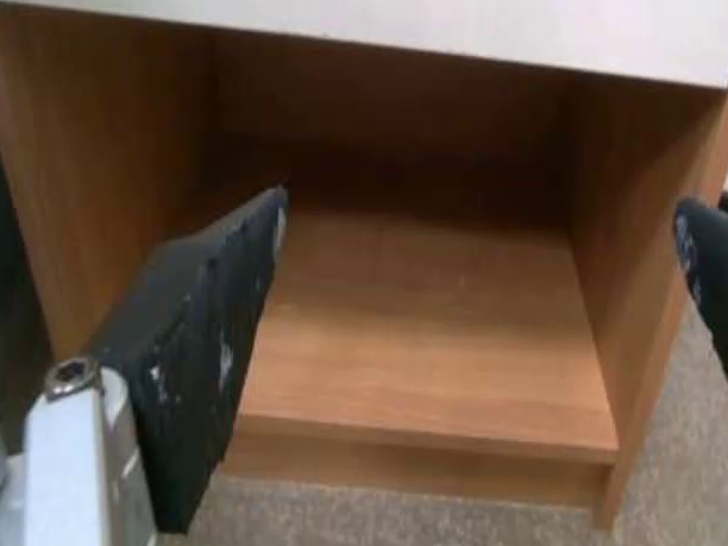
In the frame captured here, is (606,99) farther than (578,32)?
Yes

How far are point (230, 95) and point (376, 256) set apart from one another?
23.1 centimetres

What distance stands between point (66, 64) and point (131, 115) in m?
0.088

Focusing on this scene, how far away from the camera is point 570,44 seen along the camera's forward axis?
0.257 m

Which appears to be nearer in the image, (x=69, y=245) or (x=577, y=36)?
(x=577, y=36)

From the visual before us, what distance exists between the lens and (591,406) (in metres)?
0.439

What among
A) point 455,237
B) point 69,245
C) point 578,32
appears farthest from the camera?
point 455,237

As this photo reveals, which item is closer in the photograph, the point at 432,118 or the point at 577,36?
the point at 577,36

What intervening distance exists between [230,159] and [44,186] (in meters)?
0.290

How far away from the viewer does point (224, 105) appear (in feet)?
2.163

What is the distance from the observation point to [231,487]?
19.25 inches

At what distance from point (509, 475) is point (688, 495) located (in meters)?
0.172

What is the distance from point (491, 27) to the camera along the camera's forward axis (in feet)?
0.847

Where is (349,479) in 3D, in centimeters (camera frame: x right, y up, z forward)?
(-1.0, -12.4, 48.3)

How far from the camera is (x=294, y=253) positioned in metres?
0.553

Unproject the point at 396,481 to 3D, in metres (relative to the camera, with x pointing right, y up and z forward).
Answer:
(0.028, -0.125, 0.477)

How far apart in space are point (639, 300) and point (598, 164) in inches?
4.93

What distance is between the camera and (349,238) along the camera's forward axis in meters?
0.569

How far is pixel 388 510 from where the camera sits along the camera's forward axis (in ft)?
1.567

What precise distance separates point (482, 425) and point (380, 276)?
15.0cm

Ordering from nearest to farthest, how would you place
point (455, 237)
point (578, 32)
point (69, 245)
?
point (578, 32) < point (69, 245) < point (455, 237)

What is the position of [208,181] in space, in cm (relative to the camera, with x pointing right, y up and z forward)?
(-15.8, 7.2, 62.1)

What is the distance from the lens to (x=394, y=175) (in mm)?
637
